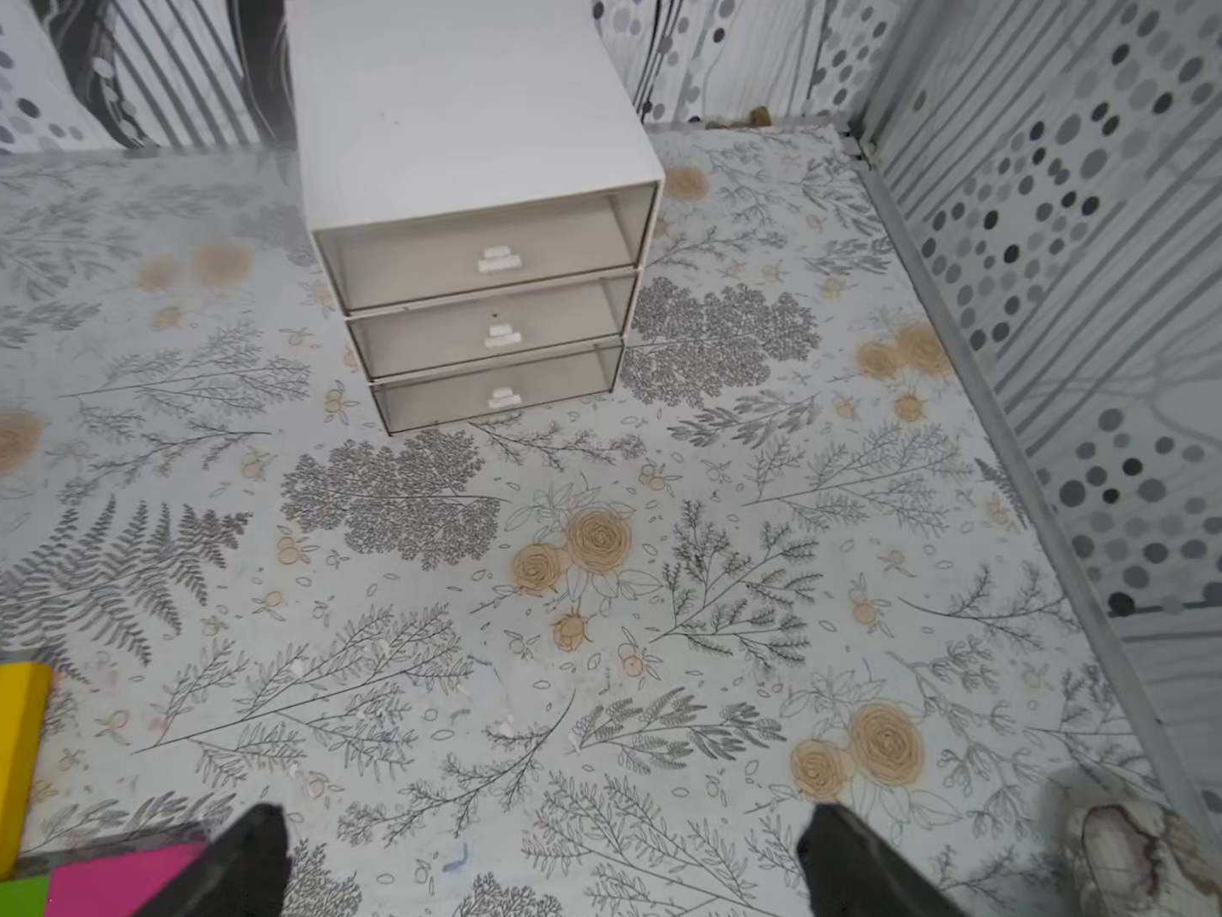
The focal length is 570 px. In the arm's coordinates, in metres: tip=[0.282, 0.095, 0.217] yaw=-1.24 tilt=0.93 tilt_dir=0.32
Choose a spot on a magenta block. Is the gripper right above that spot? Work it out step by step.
Magenta block: pixel (118, 886)
Spot straight below the gripper: (540, 825)
Error right in the image ~ -0.186 m
Error up in the image ~ -0.026 m
Image right, in the arm's axes = (cos(yaw), sin(yaw)) = (cos(-1.24), sin(-1.24)) = (0.325, -0.946)
Image up, in the arm's axes = (-sin(yaw), cos(yaw)) = (0.946, 0.325)
Move = error right * image right + error up * image up = -0.186 * (0.325, -0.946) + (-0.026) * (0.946, 0.325) = (-0.085, 0.168) m
New position = tip + move = (0.282, 0.095) + (-0.085, 0.168) = (0.197, 0.263) m
Length of the move = sqrt((-0.085)**2 + 0.168**2) = 0.188 m
Lined up (within 0.02 m)? 0.188 >= 0.02, so no
